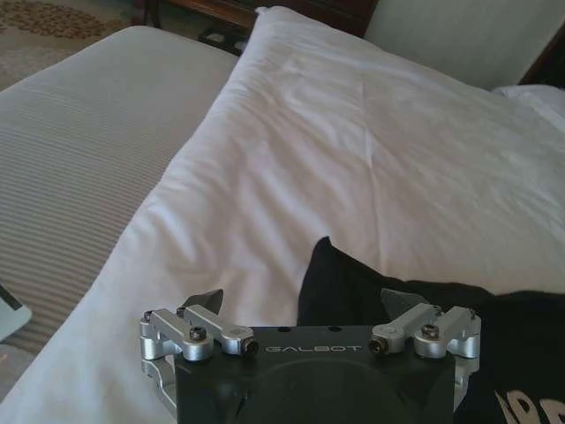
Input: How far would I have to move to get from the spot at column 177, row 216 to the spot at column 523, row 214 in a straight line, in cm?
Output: That's roughly 63.3cm.
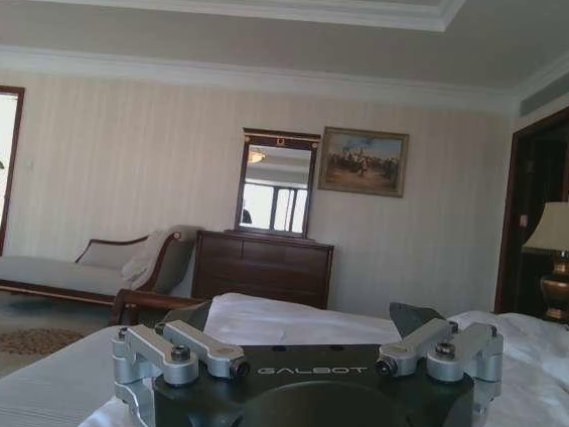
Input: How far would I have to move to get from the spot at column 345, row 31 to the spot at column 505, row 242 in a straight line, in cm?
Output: That's roughly 226.3cm.
